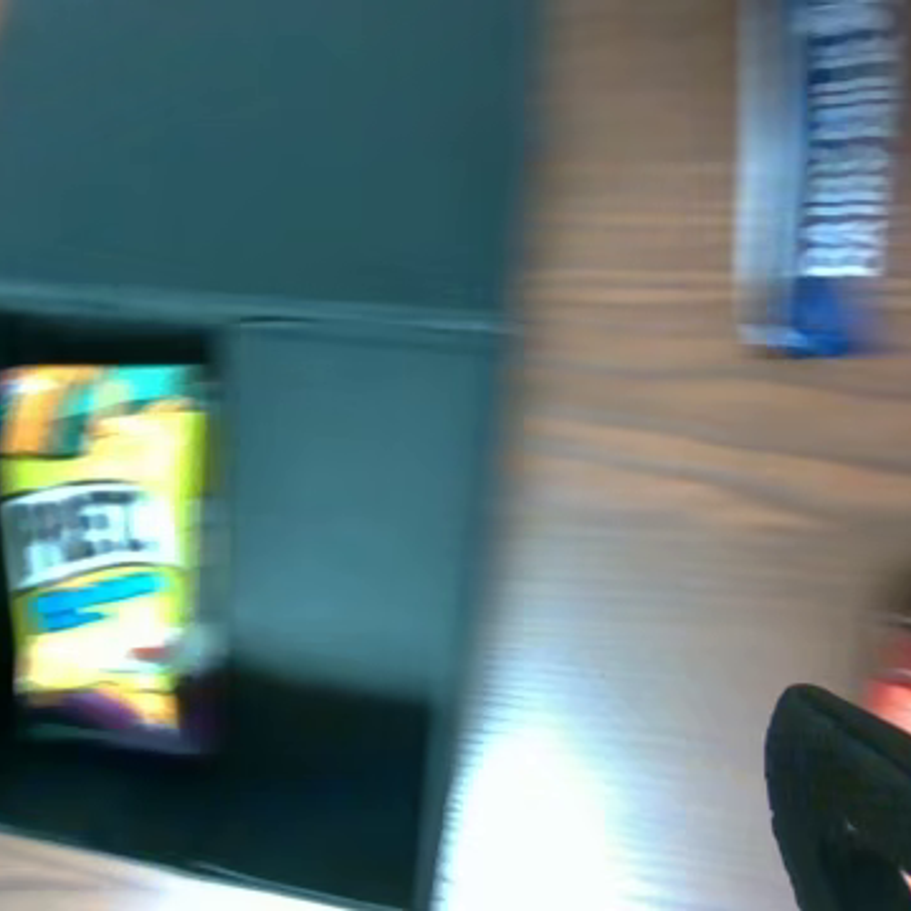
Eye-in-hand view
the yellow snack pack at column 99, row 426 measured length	13.9 cm.
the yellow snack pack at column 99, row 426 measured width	7.6 cm.
